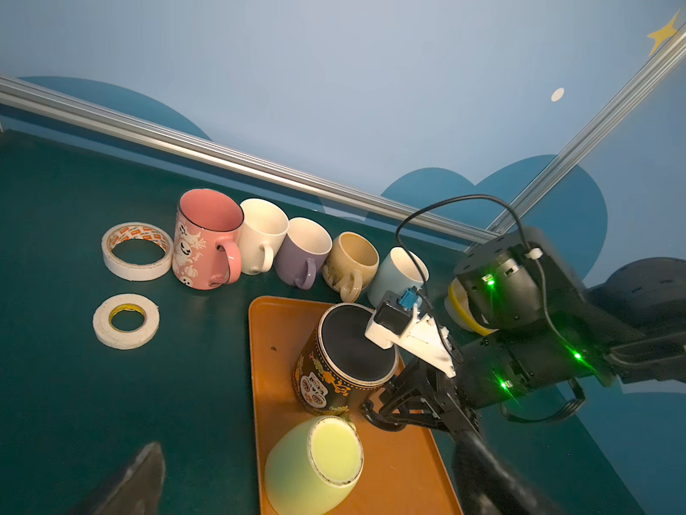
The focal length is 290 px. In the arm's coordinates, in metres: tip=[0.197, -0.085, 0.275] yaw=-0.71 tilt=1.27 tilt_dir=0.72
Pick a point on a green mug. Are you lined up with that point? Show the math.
Green mug: at (314, 468)
Going straight down, the gripper lands: below the image
Offset right in the image ≈ 0.080 m
Offset up in the image ≈ 0.033 m
Image right, in the arm's axes = (cos(yaw), sin(yaw)) = (cos(-0.71), sin(-0.71)) = (0.758, -0.652)
Image up, in the arm's axes = (-sin(yaw), cos(yaw)) = (0.652, 0.758)
Move = offset right * image right + offset up * image up = 0.080 * (0.758, -0.652) + 0.033 * (0.652, 0.758) = (0.082, -0.027) m
Goal = tip + move = (0.197, -0.085) + (0.082, -0.027) = (0.279, -0.112) m
Length of the move = sqrt(0.082^2 + (-0.027)^2) = 0.086 m
Lined up (within 0.02 m)? 0.086 >= 0.02, so no
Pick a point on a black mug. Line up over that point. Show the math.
Black mug: at (346, 351)
Going straight down, the gripper lands: below the image
Offset right in the image ≈ 0.118 m
Offset up in the image ≈ 0.142 m
Image right, in the arm's axes = (cos(yaw), sin(yaw)) = (cos(-0.71), sin(-0.71)) = (0.758, -0.652)
Image up, in the arm's axes = (-sin(yaw), cos(yaw)) = (0.652, 0.758)
Move = offset right * image right + offset up * image up = 0.118 * (0.758, -0.652) + 0.142 * (0.652, 0.758) = (0.182, 0.031) m
Goal = tip + move = (0.197, -0.085) + (0.182, 0.031) = (0.379, -0.054) m
Length of the move = sqrt(0.182^2 + 0.031^2) = 0.185 m
Lined up before moving (within 0.02 m)? 0.185 >= 0.02, so no
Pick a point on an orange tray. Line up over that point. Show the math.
Orange tray: at (283, 338)
Going straight down, the gripper lands: below the image
Offset right in the image ≈ 0.079 m
Offset up in the image ≈ 0.212 m
Image right, in the arm's axes = (cos(yaw), sin(yaw)) = (cos(-0.71), sin(-0.71)) = (0.758, -0.652)
Image up, in the arm's axes = (-sin(yaw), cos(yaw)) = (0.652, 0.758)
Move = offset right * image right + offset up * image up = 0.079 * (0.758, -0.652) + 0.212 * (0.652, 0.758) = (0.198, 0.109) m
Goal = tip + move = (0.197, -0.085) + (0.198, 0.109) = (0.395, 0.024) m
Length of the move = sqrt(0.198^2 + 0.109^2) = 0.226 m
Lined up before moving (within 0.02 m)? 0.226 >= 0.02, so no
